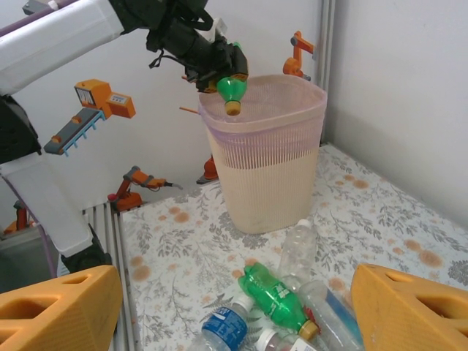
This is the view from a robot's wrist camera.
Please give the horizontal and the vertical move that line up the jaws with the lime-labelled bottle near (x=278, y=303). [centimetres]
right 7.3 / down 33.2
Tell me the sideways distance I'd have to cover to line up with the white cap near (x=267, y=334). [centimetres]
right 5.1
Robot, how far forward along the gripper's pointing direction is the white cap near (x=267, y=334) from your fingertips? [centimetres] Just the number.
22.6
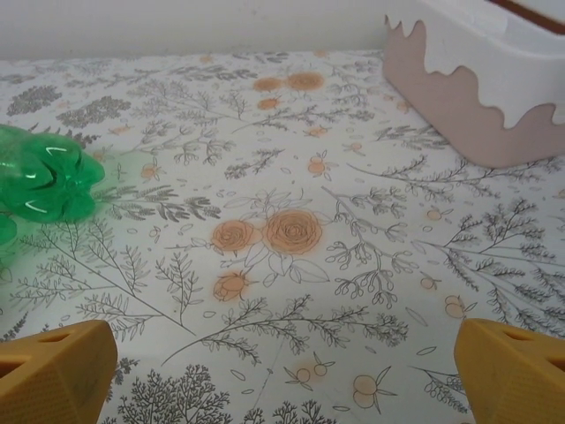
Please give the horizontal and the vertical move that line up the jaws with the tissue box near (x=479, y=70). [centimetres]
right 12.7 / up 5.5
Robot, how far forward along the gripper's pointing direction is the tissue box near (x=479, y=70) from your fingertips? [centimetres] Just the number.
17.2
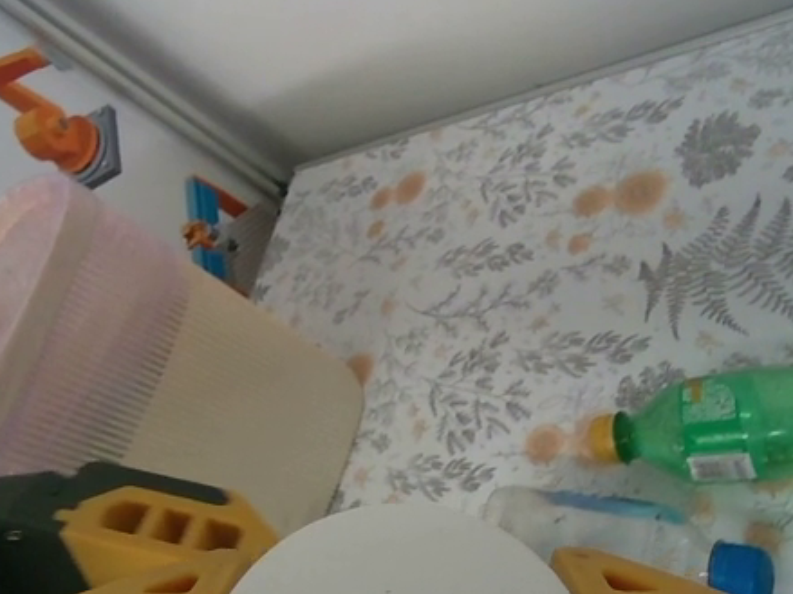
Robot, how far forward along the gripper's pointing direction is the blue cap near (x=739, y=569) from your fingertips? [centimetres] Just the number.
18.7
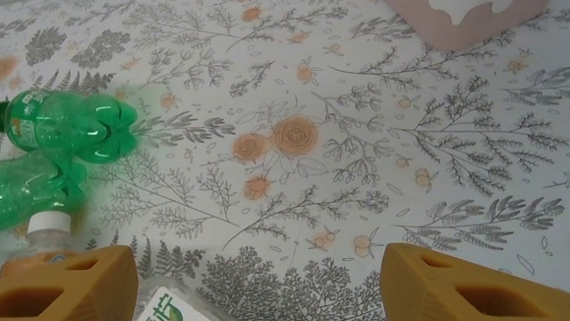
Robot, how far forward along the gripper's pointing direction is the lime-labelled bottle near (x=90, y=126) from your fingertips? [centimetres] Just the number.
22.2
